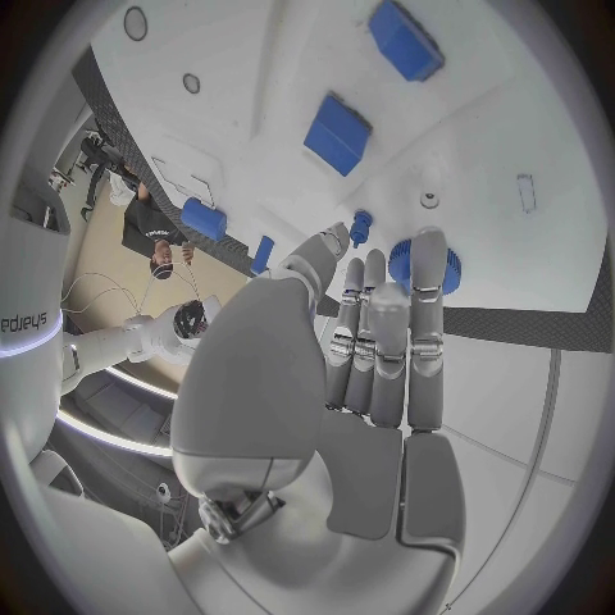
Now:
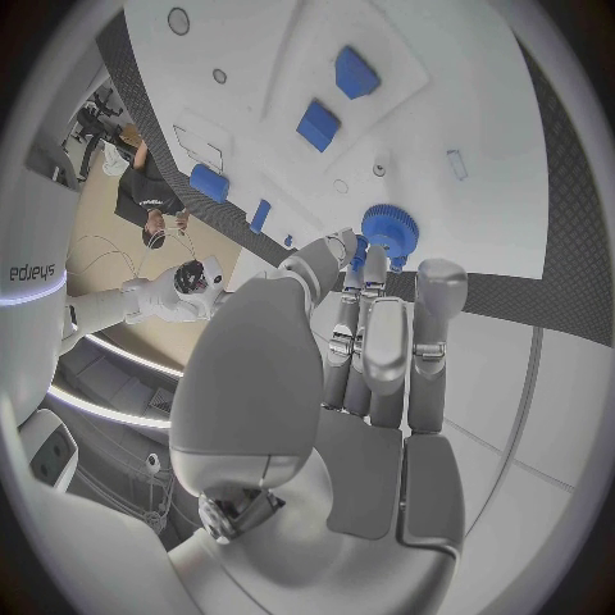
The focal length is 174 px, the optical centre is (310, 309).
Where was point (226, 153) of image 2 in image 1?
[215, 184]
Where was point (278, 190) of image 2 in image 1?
[283, 224]
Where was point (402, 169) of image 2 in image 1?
[454, 197]
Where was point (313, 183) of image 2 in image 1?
[326, 216]
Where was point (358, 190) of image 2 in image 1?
[387, 223]
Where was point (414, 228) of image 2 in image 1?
[459, 268]
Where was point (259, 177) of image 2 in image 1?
[258, 210]
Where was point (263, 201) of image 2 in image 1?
[264, 238]
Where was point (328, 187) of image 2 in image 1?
[347, 220]
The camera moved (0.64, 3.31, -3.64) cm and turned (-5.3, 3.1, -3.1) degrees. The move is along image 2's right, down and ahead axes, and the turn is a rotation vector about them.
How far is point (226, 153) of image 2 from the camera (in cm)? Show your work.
Same point in image 1: (215, 184)
Lens distortion: too large to triangulate
Depth by eye ≈ 15.2 cm
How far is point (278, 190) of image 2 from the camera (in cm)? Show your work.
Same point in image 1: (283, 224)
Lens distortion: too large to triangulate
Depth by eye ≈ 19.5 cm
